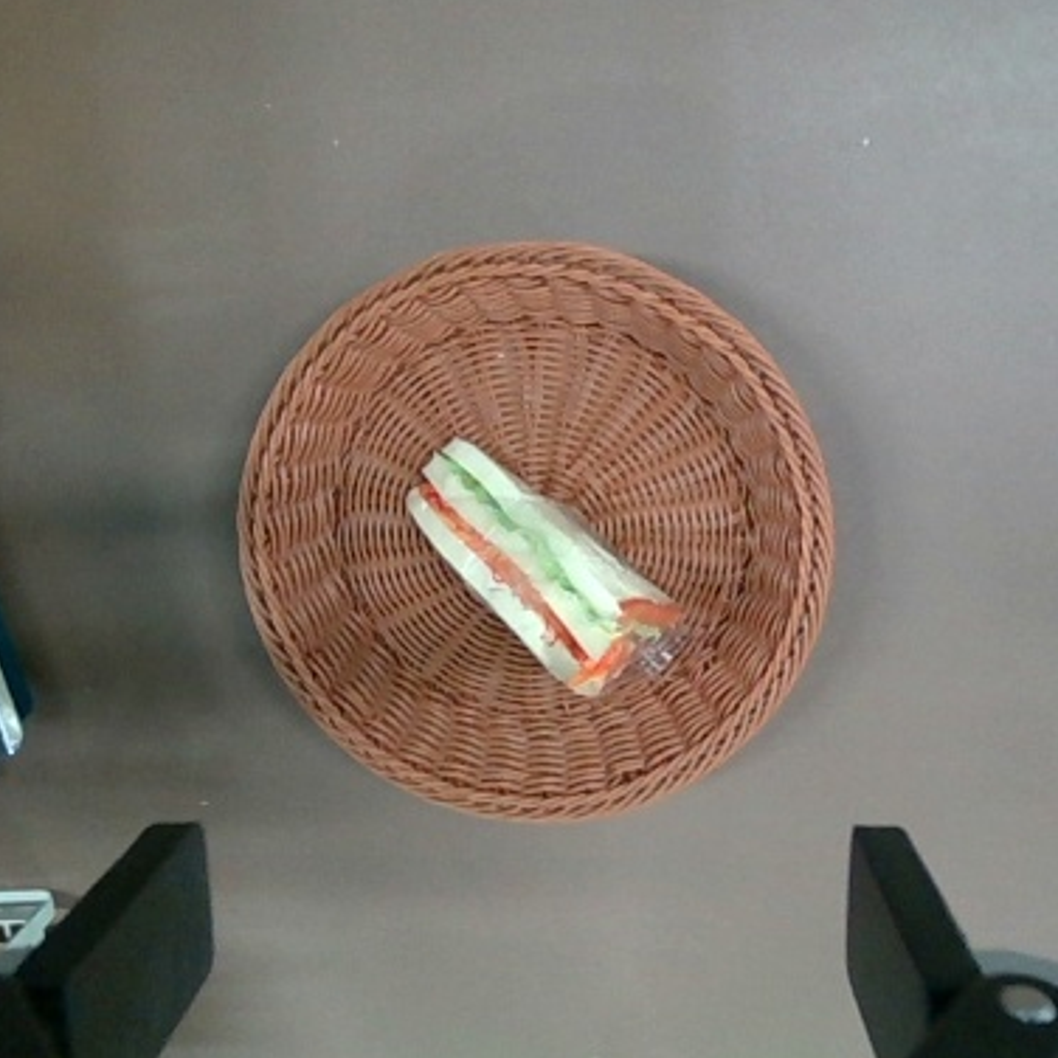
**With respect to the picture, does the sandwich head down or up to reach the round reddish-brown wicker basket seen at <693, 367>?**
up

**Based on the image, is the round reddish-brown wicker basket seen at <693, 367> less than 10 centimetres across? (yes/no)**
No.

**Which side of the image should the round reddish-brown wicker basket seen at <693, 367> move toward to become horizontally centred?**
left

